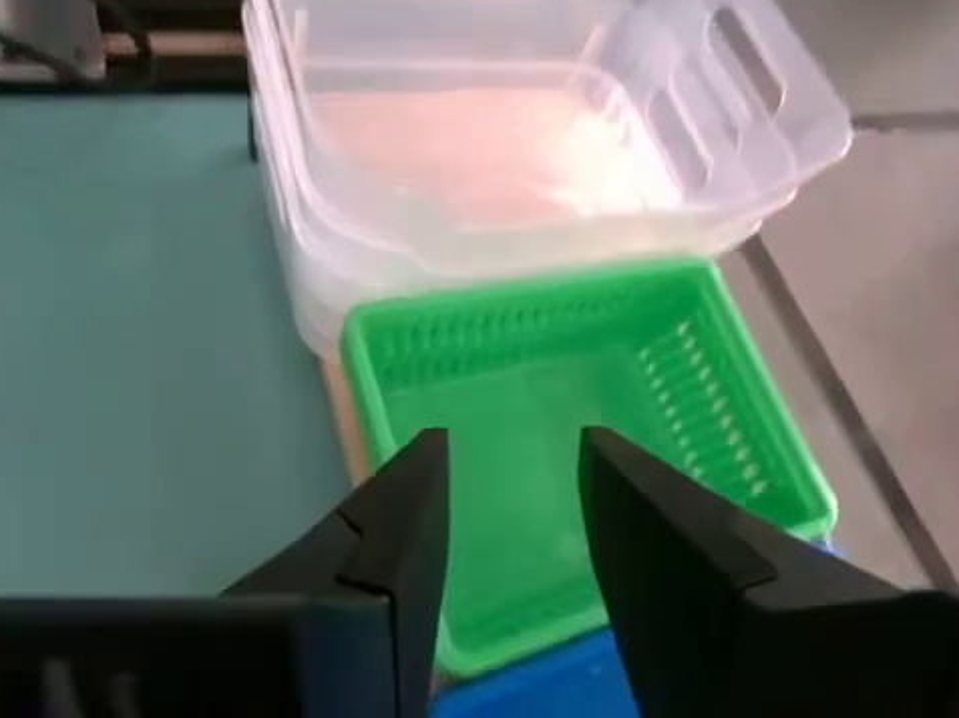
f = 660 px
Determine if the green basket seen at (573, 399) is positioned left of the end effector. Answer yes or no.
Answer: No
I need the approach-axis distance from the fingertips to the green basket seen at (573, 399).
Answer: Approximately 176 millimetres
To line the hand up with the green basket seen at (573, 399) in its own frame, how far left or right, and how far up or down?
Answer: Right 34 millimetres, down 68 millimetres
